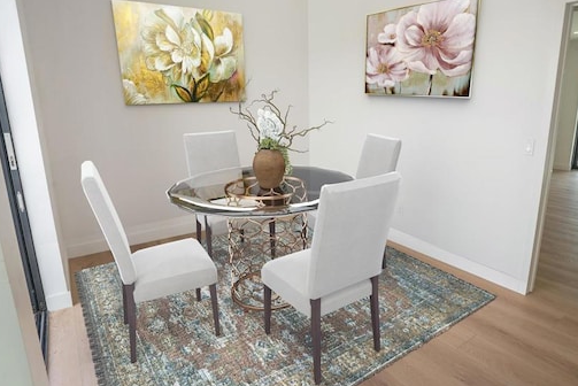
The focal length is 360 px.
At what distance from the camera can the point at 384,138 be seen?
9.24 feet

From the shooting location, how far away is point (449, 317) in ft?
7.62

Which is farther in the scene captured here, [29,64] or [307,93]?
[307,93]

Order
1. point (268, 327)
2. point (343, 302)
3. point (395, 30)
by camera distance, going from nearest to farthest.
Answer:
point (343, 302) < point (268, 327) < point (395, 30)

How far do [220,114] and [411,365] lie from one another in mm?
2990

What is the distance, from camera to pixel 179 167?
3766 mm

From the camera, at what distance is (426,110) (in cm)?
303

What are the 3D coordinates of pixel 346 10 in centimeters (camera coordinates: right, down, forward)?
(60, -189, 363)

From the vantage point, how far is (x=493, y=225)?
268cm

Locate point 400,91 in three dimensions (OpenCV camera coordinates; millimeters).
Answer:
(1015, -923, 3152)

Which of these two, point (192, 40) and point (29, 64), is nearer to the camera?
point (29, 64)

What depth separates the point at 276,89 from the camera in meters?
4.13

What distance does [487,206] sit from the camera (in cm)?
270

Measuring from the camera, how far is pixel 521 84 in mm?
2345

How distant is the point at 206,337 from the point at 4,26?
2130 mm

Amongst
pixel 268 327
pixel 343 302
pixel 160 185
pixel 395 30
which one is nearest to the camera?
pixel 343 302

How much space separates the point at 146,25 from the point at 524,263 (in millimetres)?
3698

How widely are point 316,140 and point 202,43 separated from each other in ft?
5.44

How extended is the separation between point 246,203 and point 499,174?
1903 millimetres

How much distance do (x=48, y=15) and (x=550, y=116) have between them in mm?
3797

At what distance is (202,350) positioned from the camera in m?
2.12

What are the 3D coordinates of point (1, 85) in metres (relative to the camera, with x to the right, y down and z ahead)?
(-1.64, -0.62, 2.21)

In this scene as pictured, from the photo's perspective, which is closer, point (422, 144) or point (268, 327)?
point (268, 327)
